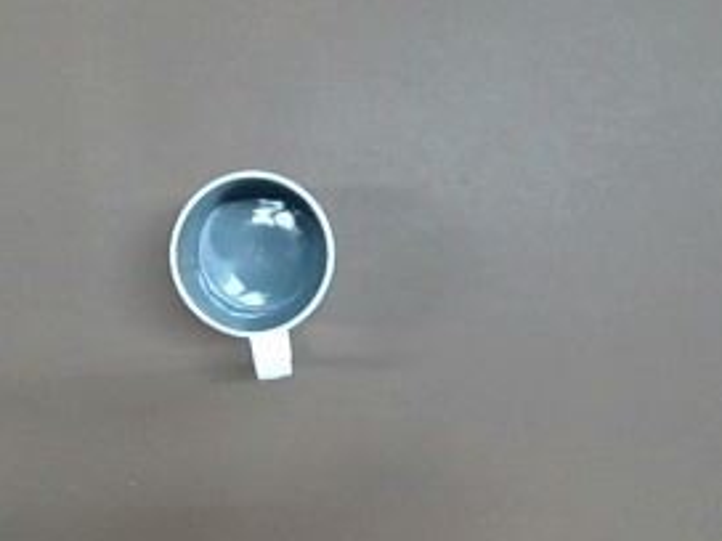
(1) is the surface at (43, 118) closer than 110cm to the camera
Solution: yes
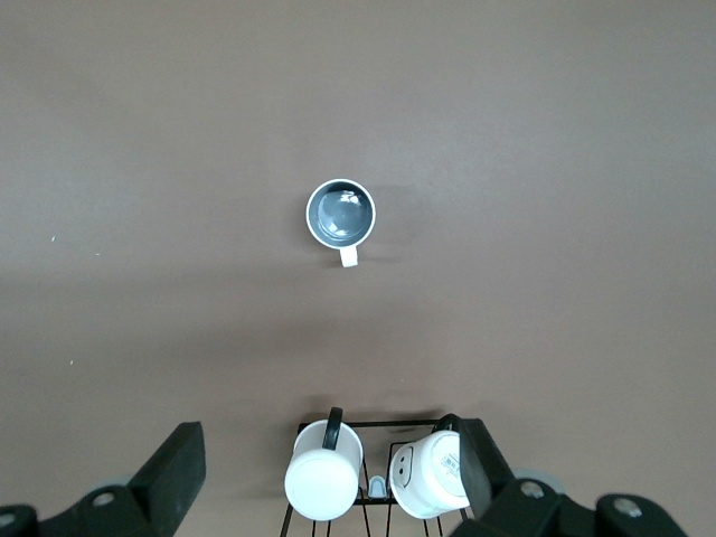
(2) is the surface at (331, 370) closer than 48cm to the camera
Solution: no
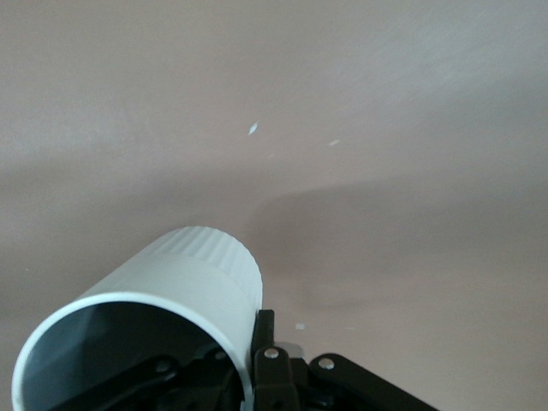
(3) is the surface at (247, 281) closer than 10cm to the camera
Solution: no
